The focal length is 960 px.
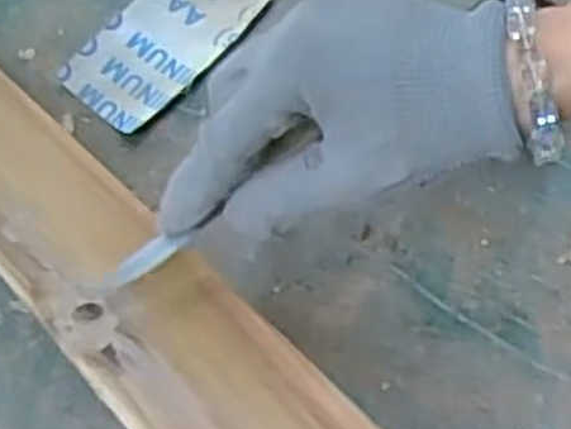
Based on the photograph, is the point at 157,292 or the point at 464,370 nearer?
the point at 157,292

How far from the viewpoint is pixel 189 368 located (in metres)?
0.33

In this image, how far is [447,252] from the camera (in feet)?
1.43

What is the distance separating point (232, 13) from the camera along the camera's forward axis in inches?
18.87

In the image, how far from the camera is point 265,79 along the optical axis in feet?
1.03

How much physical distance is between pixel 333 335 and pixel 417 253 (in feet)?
0.18

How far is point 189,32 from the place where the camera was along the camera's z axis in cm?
48.0

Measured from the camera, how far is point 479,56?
308mm

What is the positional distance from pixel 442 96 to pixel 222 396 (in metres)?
0.12

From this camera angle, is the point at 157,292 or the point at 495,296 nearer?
the point at 157,292

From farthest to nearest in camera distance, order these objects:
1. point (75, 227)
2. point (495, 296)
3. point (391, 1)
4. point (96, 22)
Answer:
point (96, 22)
point (495, 296)
point (75, 227)
point (391, 1)

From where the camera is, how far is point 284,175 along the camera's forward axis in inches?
12.68

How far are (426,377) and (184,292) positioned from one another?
0.416 feet

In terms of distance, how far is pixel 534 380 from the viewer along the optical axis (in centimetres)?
41.1

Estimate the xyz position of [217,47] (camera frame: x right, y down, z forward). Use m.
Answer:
(-0.033, -0.082, 0.472)

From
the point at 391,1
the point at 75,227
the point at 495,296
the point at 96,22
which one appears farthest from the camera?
the point at 96,22

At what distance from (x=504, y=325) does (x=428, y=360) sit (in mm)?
37

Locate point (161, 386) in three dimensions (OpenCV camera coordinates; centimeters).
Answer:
(-4.1, 5.7, 32.5)

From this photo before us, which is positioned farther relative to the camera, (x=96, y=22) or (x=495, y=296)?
(x=96, y=22)

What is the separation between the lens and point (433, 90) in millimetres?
304

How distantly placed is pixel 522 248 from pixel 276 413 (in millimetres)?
170

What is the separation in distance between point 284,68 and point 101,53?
0.19m

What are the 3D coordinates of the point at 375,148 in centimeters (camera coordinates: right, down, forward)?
(2.9, -2.1, 30.4)
